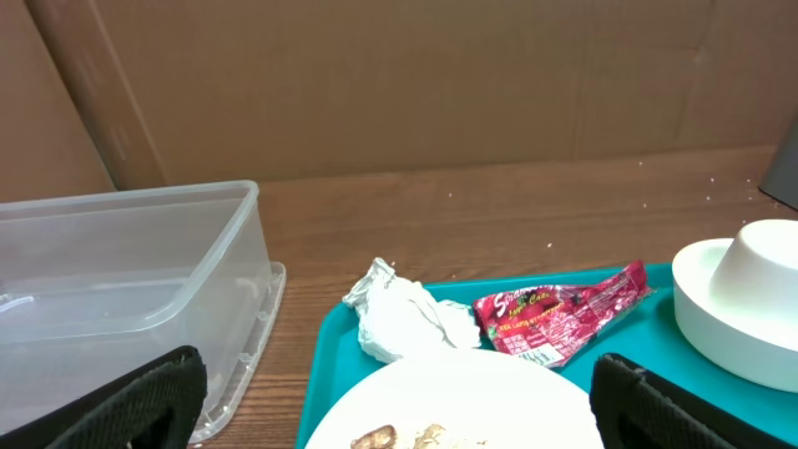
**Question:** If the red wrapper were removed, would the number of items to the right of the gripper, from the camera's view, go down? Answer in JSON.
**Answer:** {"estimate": "yes"}

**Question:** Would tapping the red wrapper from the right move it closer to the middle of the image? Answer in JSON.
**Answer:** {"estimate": "yes"}

